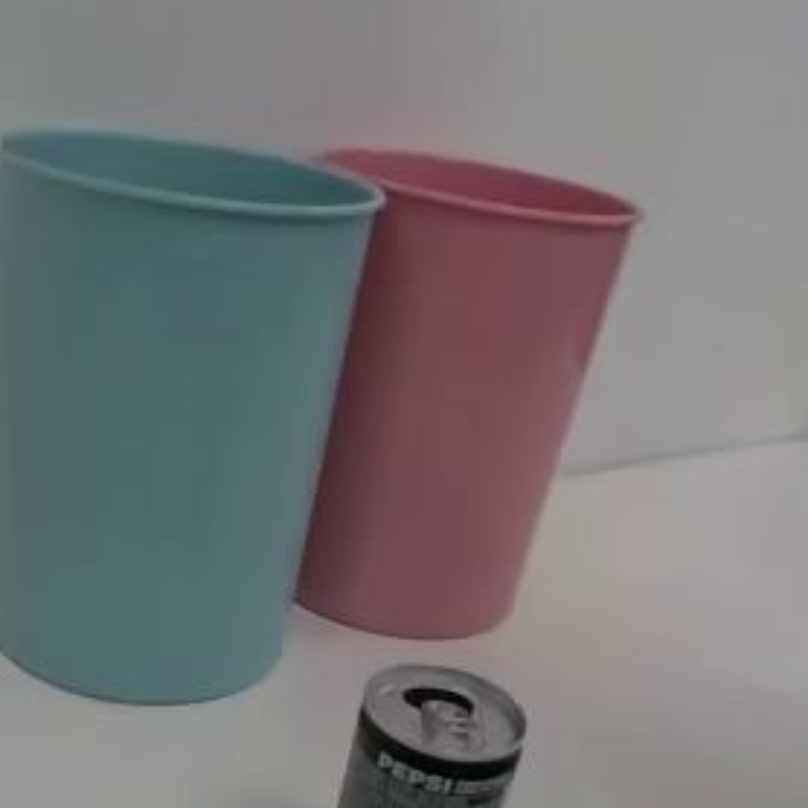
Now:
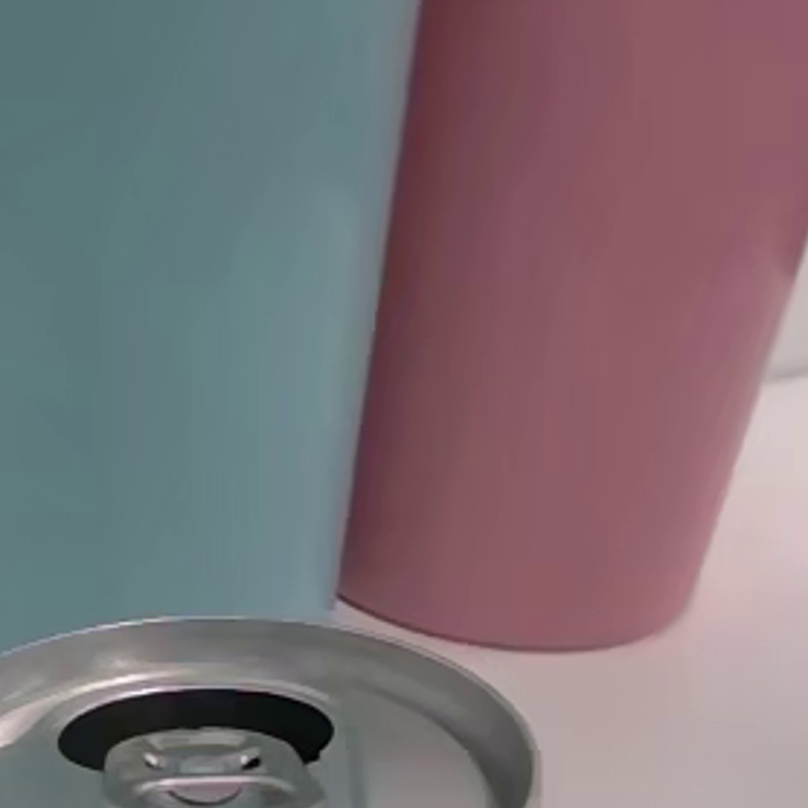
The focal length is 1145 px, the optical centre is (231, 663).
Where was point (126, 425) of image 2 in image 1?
[201, 504]
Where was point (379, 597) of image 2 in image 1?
[321, 602]
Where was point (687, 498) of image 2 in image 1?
[506, 553]
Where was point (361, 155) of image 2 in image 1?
[325, 377]
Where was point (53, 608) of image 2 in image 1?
[153, 594]
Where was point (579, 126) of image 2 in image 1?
[443, 352]
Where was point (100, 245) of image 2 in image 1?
[199, 420]
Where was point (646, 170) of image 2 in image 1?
[479, 376]
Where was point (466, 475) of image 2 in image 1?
[376, 532]
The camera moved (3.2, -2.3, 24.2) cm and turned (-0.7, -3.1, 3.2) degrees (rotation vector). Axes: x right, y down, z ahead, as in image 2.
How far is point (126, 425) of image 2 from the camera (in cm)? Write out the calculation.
In image 1: (201, 504)
Lens distortion: small
Corrected for the turn = (201, 504) rotated by (0.7, 3.1, -3.2) degrees = (254, 490)
Parallax in x = 254 − 126 = 128 px
Pixels from centre = 254 − 231 = 23 px
Depth = (focal length × move right − pixels from centre × move ahead) ÷ parallax = (1145 × 3.2 − 23 × 24.2) ÷ 128 = (3664 − 556.6) ÷ 128 = 3107.4 ÷ 128 = 24.3 cm
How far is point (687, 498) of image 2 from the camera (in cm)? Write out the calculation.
In image 1: (506, 553)
Lens distortion: small
Corrected for the turn = (506, 553) rotated by (0.7, 3.1, -3.2) degrees = (566, 520)
Parallax in x = 566 − 687 = -121 px
Pixels from centre = 566 − 231 = 335 px
Depth = (focal length × move right − pixels from centre × move ahead) ÷ parallax = (1145 × 3.2 − 335 × 24.2) ÷ (-121) = (3664 − 8107) ÷ (-121) = -4443 ÷ (-121) = 36.7 cm
